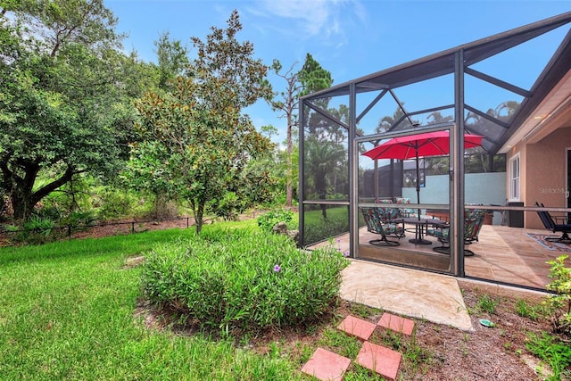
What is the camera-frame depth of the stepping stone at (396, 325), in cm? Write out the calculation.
Edge pixels: (379, 319), (413, 329)
Actual size across the view ≈ 34.7 cm
Size in pixels = √((413 - 379)² + (329 - 319)²) = 35 px
Focal length ≈ 230 px
Depth = focal length · actual size / size in pixels = 230 · 34.7 / 35 = 228.0 cm
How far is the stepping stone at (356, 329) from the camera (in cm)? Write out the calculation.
Edge pixels: (341, 321), (372, 333)
Actual size across the view ≈ 31.1 cm
Size in pixels = √((372 - 341)² + (333 - 321)²) = 33 px
Depth = focal length · actual size / size in pixels = 230 · 31.1 / 33 = 216.8 cm
